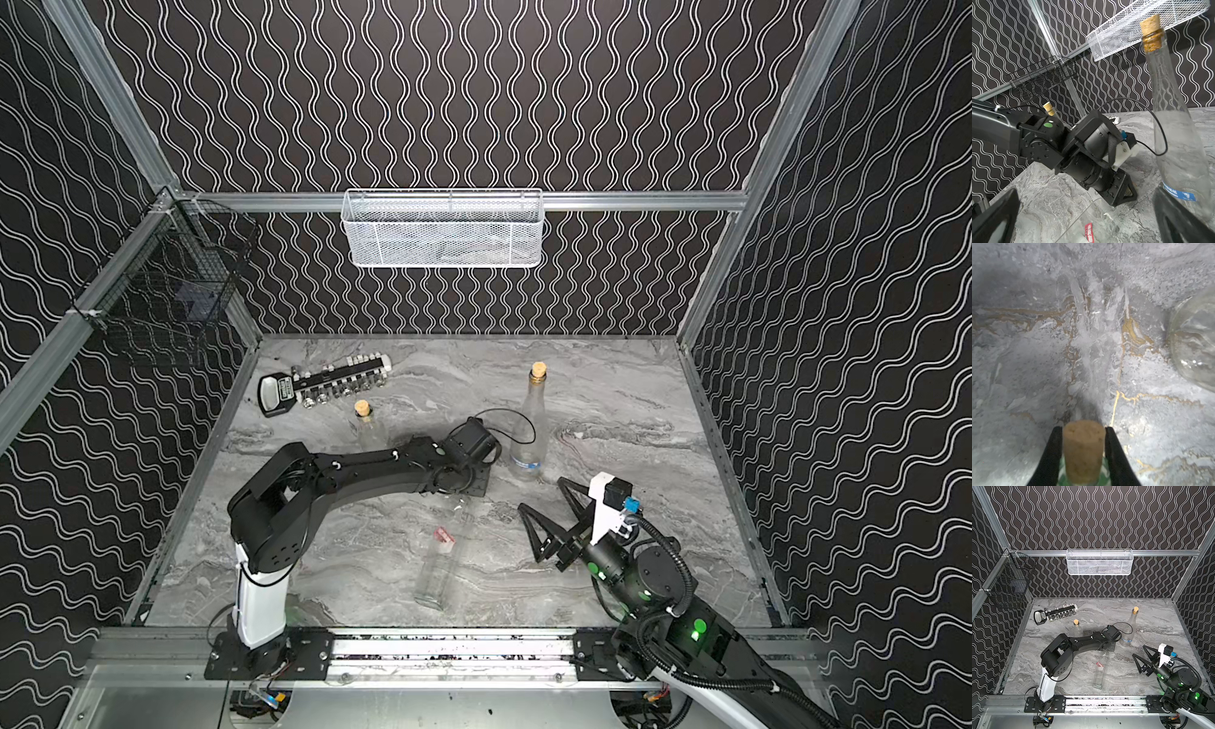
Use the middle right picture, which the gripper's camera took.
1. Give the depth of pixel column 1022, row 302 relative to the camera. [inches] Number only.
4
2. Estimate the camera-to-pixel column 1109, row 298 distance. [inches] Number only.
4
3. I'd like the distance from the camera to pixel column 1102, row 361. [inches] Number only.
4
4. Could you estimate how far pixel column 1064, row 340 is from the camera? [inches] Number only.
4
